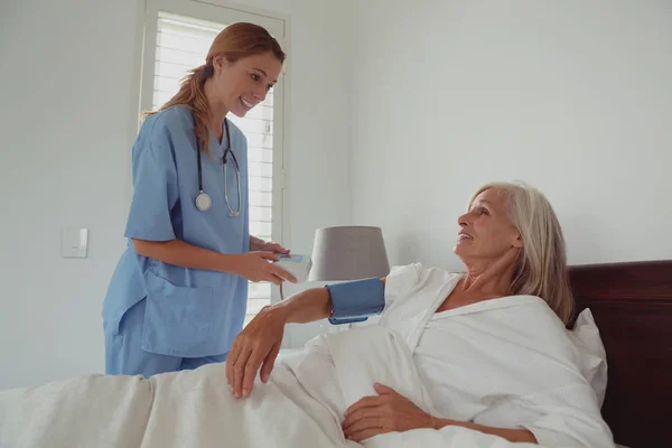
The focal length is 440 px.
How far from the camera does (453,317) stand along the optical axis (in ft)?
3.37

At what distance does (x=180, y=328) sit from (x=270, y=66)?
842mm

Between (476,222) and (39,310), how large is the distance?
1.93 metres

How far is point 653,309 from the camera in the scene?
91cm

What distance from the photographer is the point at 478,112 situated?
162 cm

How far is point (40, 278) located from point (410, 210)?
1.71 m

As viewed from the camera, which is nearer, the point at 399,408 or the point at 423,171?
the point at 399,408

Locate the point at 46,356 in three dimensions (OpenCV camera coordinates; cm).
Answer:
(-129, 59, 196)

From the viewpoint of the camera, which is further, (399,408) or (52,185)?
(52,185)

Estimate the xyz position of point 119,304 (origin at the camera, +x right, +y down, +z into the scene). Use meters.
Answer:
(-0.56, 0.21, 1.13)

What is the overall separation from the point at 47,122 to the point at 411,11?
1811 millimetres

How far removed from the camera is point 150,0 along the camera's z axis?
232 centimetres

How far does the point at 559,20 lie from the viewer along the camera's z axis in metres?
1.31

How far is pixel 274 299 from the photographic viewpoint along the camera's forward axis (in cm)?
240

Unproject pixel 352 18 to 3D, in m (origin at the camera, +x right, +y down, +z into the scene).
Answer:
(0.10, -1.30, 2.77)

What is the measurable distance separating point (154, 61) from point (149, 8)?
286 mm

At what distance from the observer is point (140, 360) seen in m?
1.11

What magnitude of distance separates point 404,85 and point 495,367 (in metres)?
1.57

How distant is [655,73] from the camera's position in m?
1.04

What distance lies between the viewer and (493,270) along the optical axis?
112 cm

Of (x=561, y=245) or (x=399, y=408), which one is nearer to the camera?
(x=399, y=408)

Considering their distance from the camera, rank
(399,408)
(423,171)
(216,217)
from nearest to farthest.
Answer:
(399,408) < (216,217) < (423,171)

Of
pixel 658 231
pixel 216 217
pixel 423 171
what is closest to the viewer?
pixel 658 231
